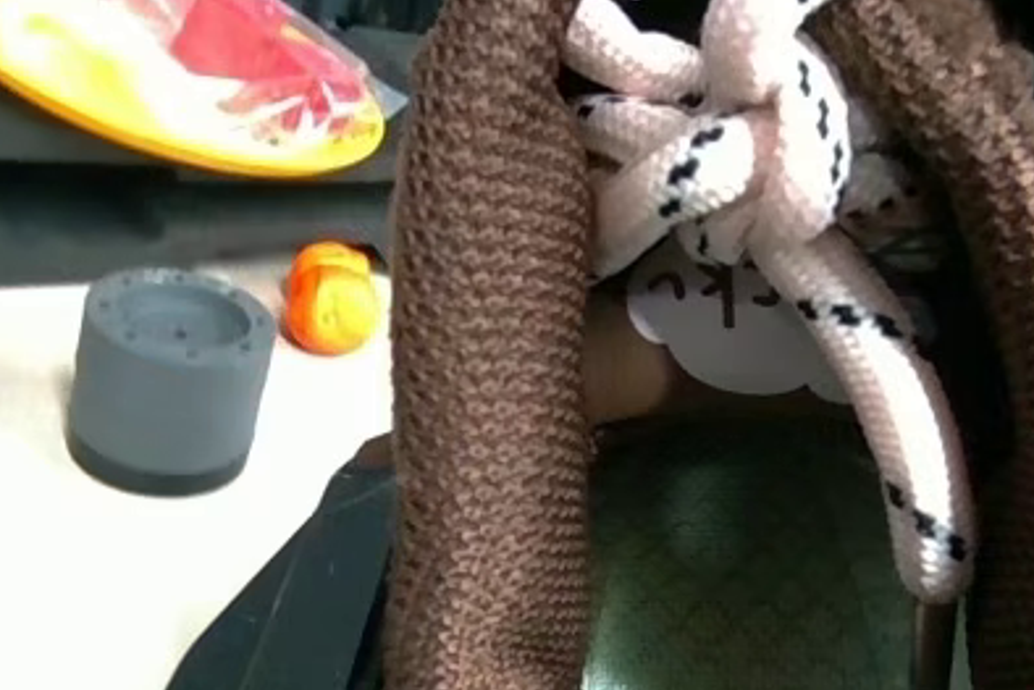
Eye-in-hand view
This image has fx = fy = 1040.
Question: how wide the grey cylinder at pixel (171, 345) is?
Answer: 59 mm.

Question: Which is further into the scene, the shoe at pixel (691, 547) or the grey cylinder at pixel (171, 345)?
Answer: The grey cylinder.

